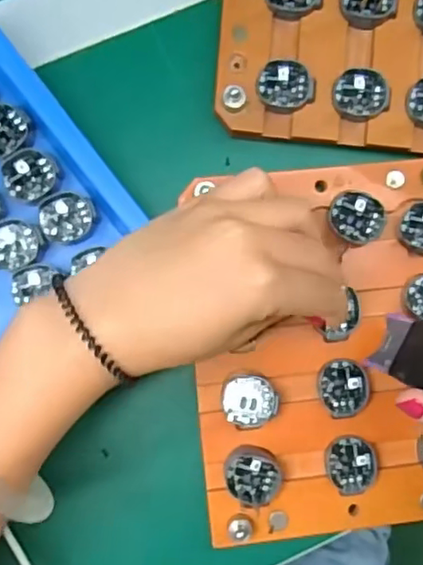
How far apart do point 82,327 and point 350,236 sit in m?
0.147

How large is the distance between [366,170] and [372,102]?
0.035 meters

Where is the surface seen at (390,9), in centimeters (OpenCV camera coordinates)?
(9.4, -14.3, 31.5)

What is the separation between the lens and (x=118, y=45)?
335 millimetres

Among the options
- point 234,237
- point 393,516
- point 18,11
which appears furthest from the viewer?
point 18,11

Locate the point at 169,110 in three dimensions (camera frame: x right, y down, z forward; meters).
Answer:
(-0.022, -0.092, 0.332)

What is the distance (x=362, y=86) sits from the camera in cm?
31.4

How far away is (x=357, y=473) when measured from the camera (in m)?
0.307

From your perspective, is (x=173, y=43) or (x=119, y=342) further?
(x=173, y=43)

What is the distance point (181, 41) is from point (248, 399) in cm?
19.4

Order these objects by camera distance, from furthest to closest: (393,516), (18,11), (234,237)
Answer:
(18,11), (393,516), (234,237)

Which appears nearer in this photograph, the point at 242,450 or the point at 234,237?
the point at 234,237

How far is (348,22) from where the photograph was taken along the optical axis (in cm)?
32.0

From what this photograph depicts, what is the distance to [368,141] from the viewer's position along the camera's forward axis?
1.048 feet

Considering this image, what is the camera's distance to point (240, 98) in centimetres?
30.9

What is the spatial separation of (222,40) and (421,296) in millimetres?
170

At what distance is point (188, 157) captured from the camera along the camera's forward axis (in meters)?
0.329

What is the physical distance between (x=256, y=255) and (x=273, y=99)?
0.116 m

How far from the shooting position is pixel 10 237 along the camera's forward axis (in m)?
0.322

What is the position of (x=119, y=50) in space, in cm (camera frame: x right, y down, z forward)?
(-4.8, -12.4, 33.5)

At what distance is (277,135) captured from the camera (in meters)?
0.320

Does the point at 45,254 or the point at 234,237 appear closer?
the point at 234,237

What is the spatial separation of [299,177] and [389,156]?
5.1 cm
